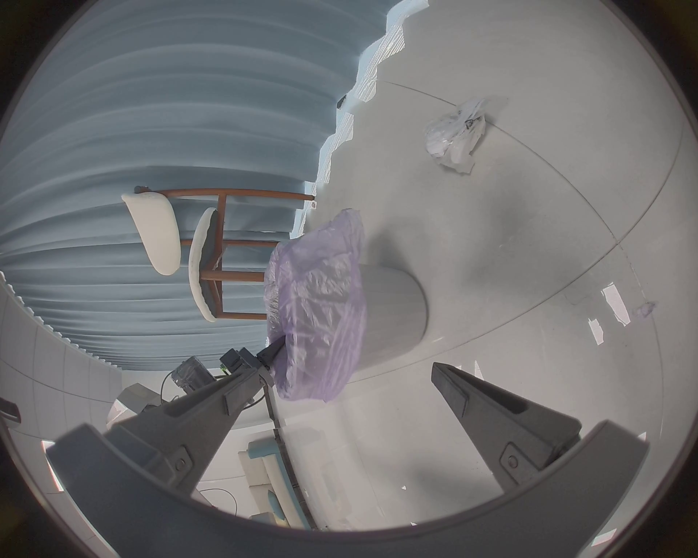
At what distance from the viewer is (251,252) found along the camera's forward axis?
3.243 feet

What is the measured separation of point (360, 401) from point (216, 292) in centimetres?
61.5

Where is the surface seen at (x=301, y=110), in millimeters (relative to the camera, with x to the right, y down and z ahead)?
(-152, -549, 477)

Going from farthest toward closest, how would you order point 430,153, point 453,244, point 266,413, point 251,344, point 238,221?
point 266,413 > point 251,344 > point 238,221 > point 453,244 > point 430,153

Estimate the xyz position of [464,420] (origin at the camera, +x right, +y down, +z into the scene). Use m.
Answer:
(0.052, 0.063, 0.063)

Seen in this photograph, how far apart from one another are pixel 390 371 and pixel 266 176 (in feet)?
2.807

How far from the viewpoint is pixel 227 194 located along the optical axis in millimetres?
616

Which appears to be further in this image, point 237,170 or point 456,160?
point 237,170

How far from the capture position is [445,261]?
296 millimetres

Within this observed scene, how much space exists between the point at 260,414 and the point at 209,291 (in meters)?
3.542

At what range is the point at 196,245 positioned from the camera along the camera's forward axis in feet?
1.410

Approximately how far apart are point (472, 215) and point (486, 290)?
0.115 m

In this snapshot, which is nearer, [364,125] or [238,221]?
[364,125]

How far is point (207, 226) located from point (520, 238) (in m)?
0.722

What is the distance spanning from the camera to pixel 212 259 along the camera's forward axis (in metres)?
0.539

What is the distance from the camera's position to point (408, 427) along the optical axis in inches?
13.83

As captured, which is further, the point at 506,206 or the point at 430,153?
the point at 430,153

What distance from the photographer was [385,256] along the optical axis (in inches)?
16.67

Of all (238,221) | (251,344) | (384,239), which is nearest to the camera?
(384,239)

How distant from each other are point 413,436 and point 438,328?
0.272m

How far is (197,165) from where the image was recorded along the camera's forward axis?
1.557ft

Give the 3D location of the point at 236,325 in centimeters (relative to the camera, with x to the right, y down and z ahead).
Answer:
(-109.4, 45.7, 166.0)

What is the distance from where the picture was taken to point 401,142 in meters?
0.356
